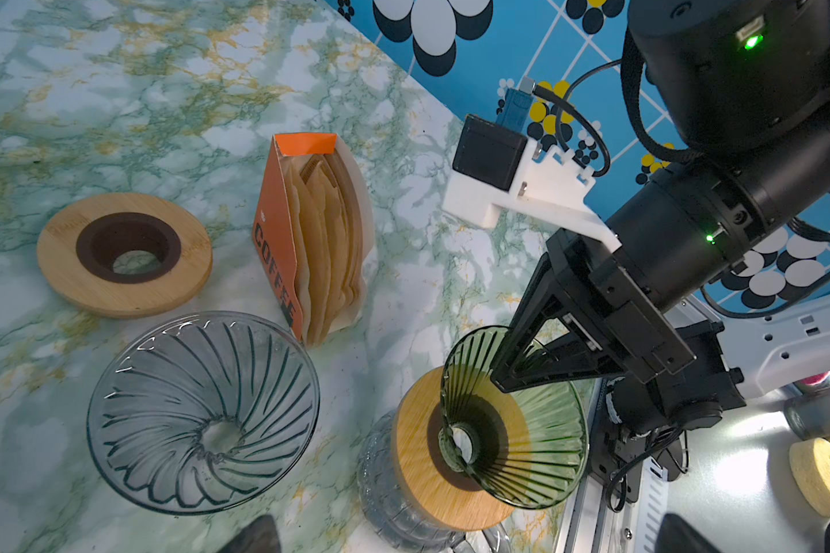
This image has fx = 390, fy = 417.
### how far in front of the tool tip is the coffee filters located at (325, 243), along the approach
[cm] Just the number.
22.9

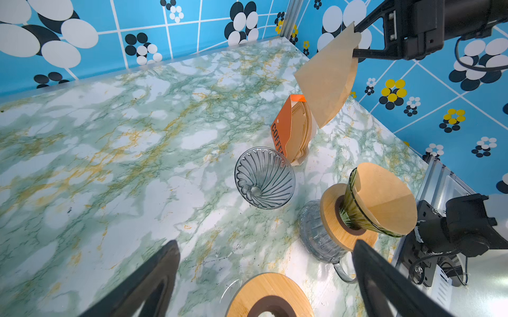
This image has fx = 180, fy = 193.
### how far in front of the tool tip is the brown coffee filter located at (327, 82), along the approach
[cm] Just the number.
21.0

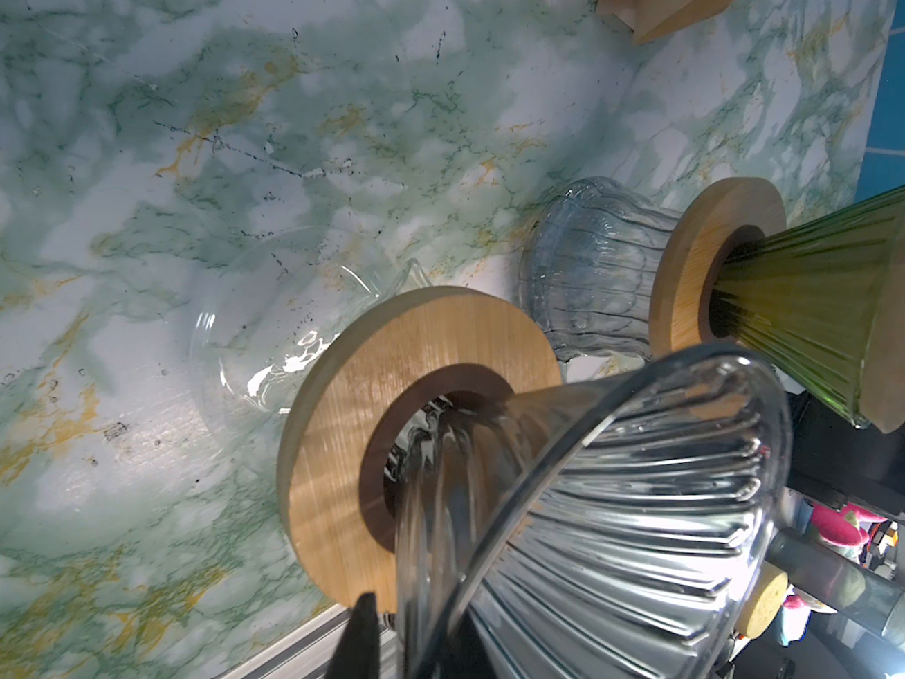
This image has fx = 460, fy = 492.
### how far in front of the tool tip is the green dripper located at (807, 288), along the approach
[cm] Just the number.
11.3

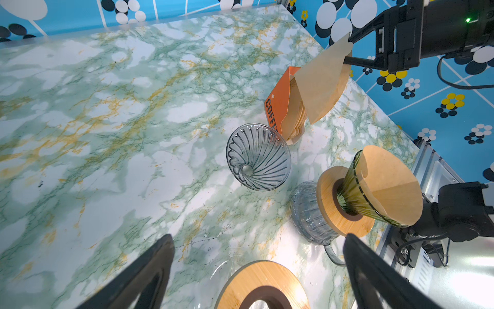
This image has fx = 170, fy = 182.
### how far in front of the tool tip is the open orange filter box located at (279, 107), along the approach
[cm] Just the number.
29.7

